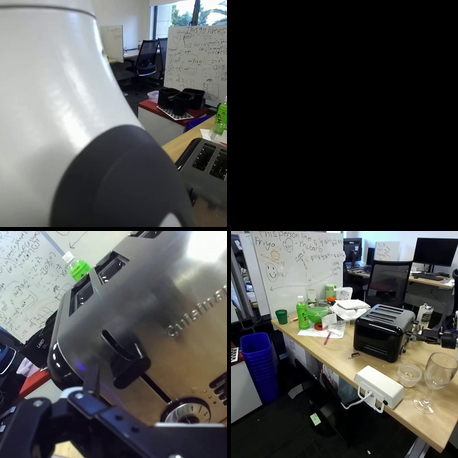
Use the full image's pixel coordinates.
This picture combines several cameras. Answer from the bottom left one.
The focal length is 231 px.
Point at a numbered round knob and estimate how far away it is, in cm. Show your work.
Pixel: (186, 411)
Opposite edges: (165, 409), (210, 411)
Apparent size = sqrt((210 - 165)^2 + (411 - 409)^2) = 45 px
True size: about 4.3 cm
Depth = focal length * true size / apparent size = 231 * 4.3 / 45 = 22.1 cm
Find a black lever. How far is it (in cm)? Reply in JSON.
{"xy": [131, 369], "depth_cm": 17.7}
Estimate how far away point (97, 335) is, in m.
0.191
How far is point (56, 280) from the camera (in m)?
1.322
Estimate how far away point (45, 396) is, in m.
1.391
